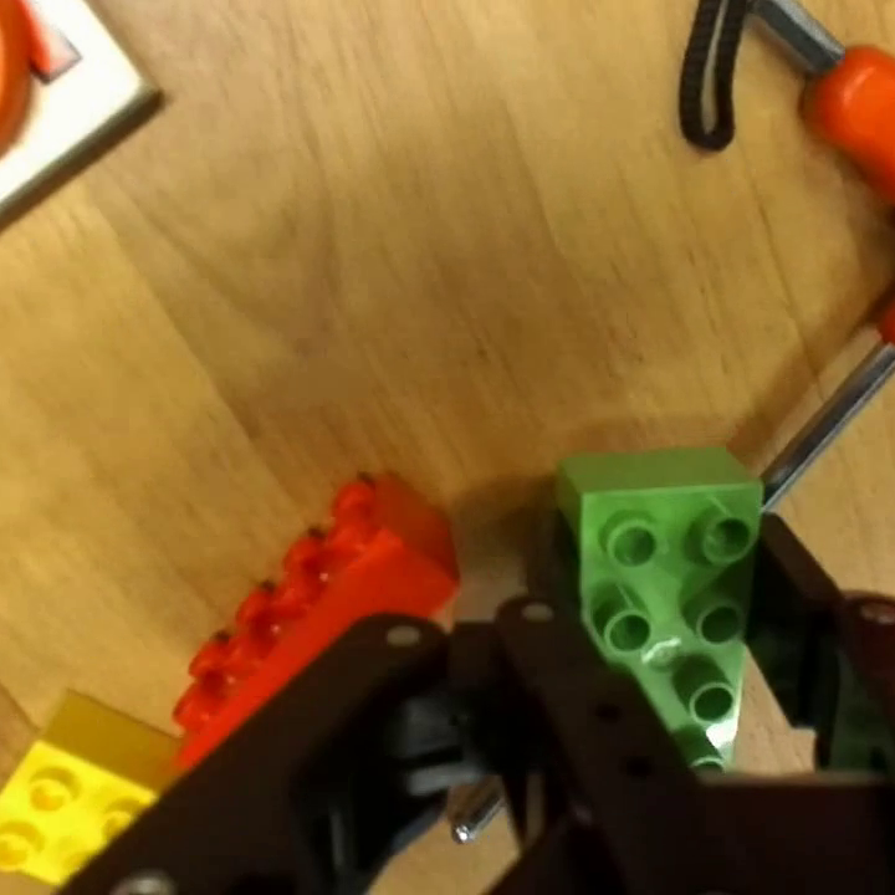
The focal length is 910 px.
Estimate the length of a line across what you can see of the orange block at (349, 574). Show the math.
Real span ≈ 6.2 cm
Edges: (190, 674), (443, 516)
Apparent span = √((443 - 190)² + (674 - 516)²) = 298 px
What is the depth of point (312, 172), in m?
0.170
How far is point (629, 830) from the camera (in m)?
0.078
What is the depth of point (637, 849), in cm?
7.5
